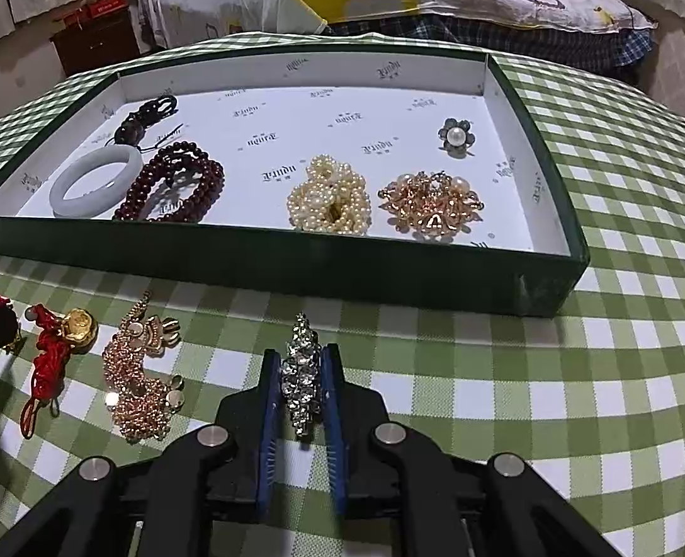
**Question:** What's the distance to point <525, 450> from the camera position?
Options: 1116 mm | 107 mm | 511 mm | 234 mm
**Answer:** 107 mm

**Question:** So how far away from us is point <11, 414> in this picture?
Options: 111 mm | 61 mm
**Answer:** 111 mm

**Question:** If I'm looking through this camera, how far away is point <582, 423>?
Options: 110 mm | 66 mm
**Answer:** 110 mm

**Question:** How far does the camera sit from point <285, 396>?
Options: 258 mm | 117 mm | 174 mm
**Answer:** 117 mm

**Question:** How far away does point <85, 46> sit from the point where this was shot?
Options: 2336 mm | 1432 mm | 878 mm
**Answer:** 1432 mm

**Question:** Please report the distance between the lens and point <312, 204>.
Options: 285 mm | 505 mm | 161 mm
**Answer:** 161 mm

